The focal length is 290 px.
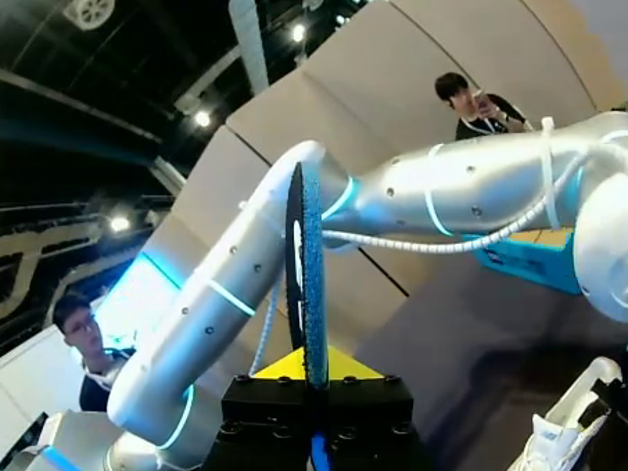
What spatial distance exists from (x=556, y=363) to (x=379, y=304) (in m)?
1.463

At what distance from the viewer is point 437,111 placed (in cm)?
170.8

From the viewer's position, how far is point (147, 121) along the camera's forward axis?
5108 mm

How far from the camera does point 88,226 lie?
519.7 centimetres

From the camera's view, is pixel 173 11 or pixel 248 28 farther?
pixel 248 28

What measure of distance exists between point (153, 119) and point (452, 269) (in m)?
6.400

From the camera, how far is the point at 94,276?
5.180m

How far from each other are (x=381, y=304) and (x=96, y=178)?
606.1 centimetres

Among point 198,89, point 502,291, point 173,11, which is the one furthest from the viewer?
point 198,89

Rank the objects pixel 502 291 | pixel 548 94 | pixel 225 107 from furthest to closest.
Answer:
1. pixel 225 107
2. pixel 548 94
3. pixel 502 291

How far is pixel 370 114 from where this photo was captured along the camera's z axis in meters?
1.787

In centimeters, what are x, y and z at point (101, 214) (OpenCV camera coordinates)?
(-480.2, -50.9, 533.5)

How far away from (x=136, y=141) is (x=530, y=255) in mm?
6618

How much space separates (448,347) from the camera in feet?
2.135

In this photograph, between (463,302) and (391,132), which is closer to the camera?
(463,302)

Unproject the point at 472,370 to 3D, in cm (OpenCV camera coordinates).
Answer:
(35.2, 30.1, 53.2)

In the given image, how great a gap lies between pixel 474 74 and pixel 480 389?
1946mm

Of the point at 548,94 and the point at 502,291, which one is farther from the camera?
the point at 548,94

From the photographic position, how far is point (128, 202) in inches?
224.72

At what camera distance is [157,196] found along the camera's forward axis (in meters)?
5.876

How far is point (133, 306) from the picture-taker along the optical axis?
5.619ft

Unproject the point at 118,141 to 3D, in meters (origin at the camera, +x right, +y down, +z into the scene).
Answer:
(-3.959, -1.909, 4.733)

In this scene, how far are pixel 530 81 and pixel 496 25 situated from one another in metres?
0.463
